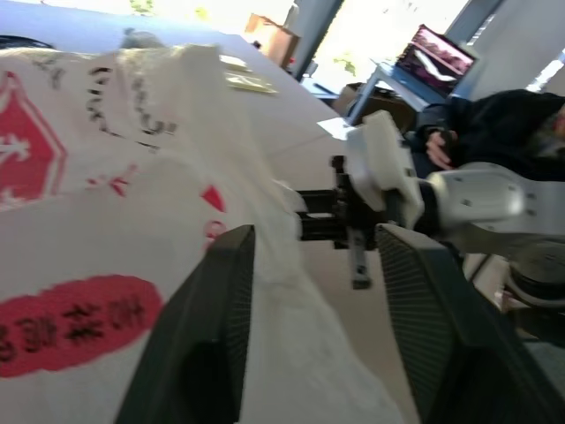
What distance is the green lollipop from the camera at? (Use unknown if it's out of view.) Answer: unknown
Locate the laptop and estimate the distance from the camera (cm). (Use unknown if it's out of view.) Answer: 437,55, 149.2 cm
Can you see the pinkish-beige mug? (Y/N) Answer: N
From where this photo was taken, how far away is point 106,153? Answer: ~23.7 cm
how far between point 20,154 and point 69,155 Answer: ~2.6 cm
